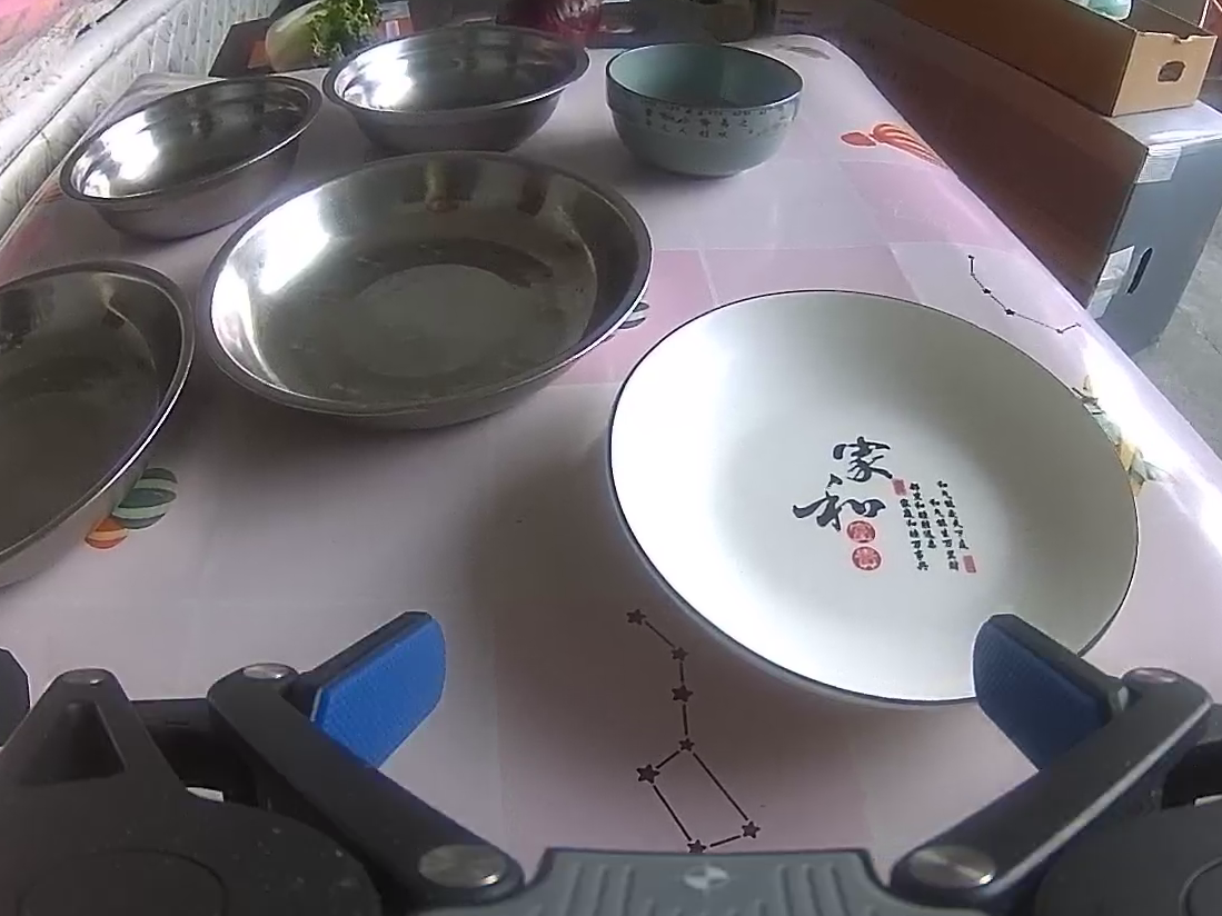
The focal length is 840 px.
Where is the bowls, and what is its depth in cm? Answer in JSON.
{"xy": [698, 108], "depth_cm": 42.3}
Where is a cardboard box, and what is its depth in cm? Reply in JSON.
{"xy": [1053, 20], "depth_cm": 90.7}
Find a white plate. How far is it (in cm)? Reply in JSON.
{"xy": [874, 497], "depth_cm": 29.6}
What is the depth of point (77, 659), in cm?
21.7
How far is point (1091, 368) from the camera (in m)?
0.377
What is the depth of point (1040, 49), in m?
0.939
